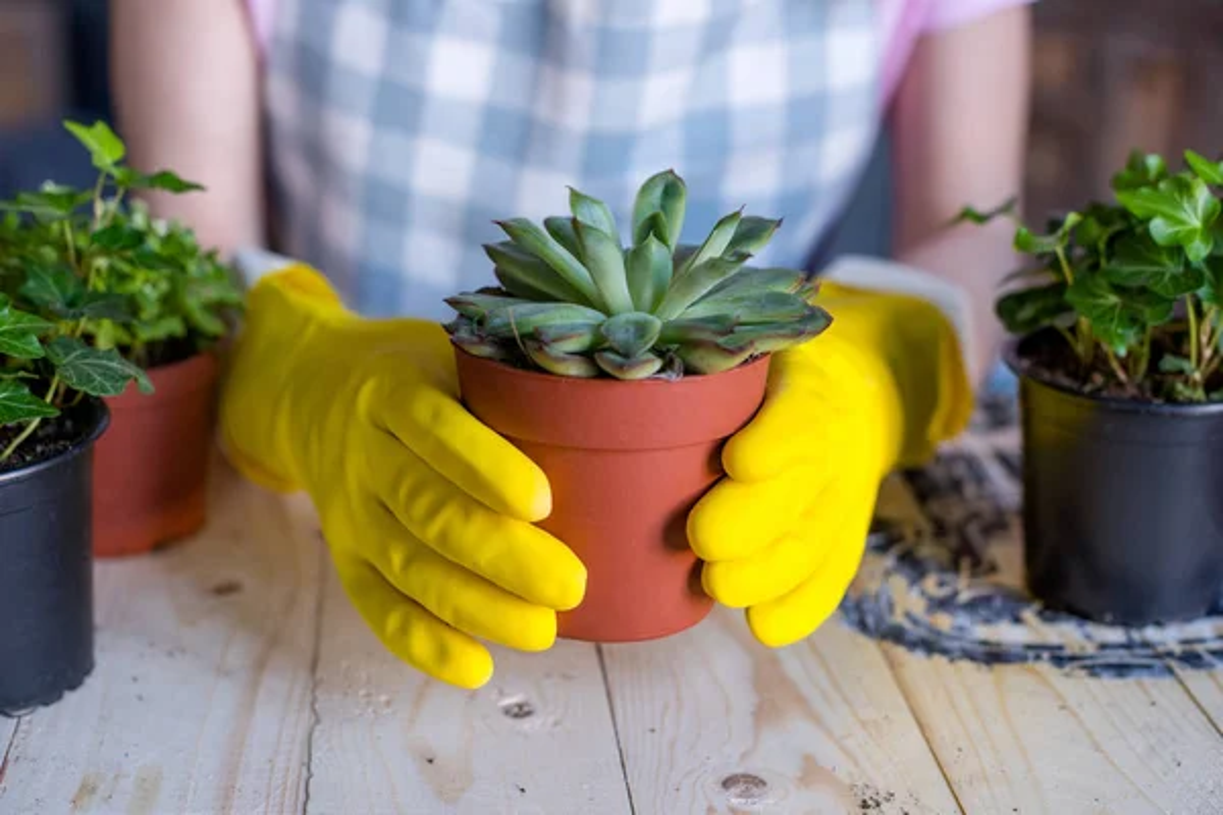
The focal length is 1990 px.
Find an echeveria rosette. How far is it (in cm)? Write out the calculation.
Position in the image: (634, 294)
Edge pixels: (451, 298), (814, 290)
Size in pixels = √((814 - 451)² + (298 - 290)²) = 363 px
Actual size ≈ 12.7 cm
Distance from the camera = focal length · actual size / size in pixels = 1990 · 12.7 / 363 = 69.6 cm
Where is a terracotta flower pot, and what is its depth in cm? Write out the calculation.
Position in the image: (622, 479)
Edge pixels: (581, 382), (679, 630)
Size in pixels = √((679 - 581)² + (630 - 382)²) = 267 px
Actual size ≈ 9.5 cm
Distance from the camera = focal length · actual size / size in pixels = 1990 · 9.5 / 267 = 70.8 cm
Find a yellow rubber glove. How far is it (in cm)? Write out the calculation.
Position in the image: (396, 477)
Edge pixels: (253, 286), (530, 648)
Size in pixels = √((530 - 253)² + (648 - 286)²) = 456 px
Actual size ≈ 17.4 cm
Distance from the camera = focal length · actual size / size in pixels = 1990 · 17.4 / 456 = 75.9 cm
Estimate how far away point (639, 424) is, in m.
0.691
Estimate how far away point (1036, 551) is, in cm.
83.4
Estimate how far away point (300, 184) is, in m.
1.111
